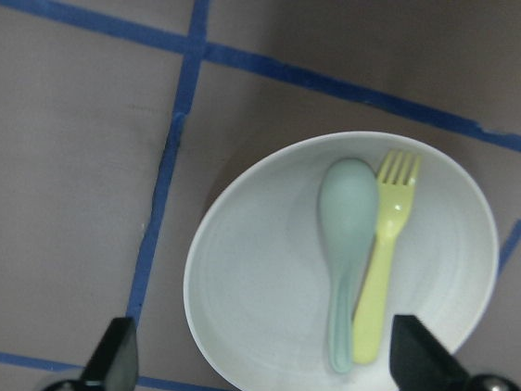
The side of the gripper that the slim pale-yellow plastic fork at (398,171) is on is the right.
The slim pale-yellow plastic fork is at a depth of 254 millimeters.
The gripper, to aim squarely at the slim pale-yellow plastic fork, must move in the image up.
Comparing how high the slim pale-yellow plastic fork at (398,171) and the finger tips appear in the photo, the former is higher.
